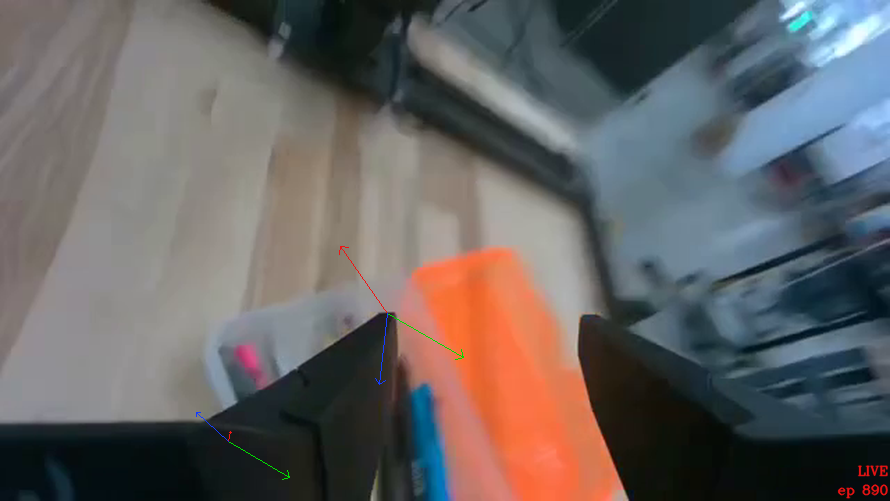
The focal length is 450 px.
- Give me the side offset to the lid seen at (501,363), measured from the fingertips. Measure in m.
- right 0.033 m
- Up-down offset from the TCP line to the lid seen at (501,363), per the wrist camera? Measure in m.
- down 0.161 m
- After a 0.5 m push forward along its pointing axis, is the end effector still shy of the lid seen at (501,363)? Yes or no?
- no
